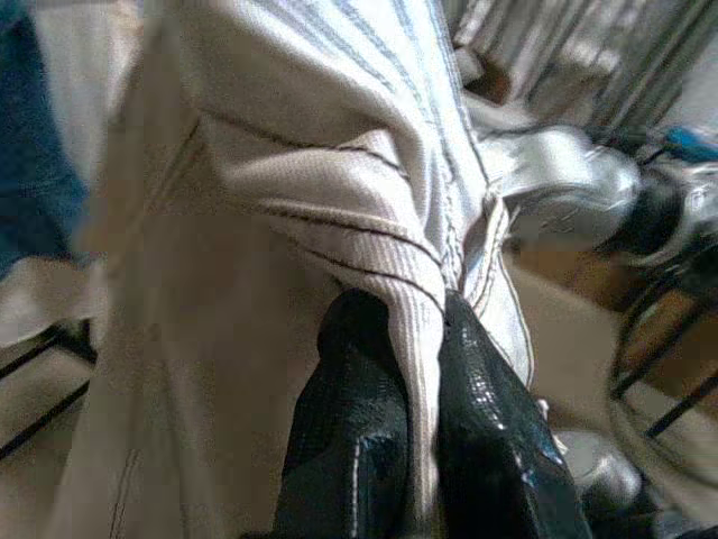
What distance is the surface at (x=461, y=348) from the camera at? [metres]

Maybe 0.067 m.

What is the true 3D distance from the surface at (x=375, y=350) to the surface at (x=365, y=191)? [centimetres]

About 2.3 cm, straight-line.

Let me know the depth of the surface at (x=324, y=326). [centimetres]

It's roughly 7.0 cm from the lens.

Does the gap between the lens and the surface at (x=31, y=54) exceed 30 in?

no

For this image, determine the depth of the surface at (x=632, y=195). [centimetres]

Approximately 27.2 cm.

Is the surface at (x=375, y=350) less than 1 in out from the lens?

no

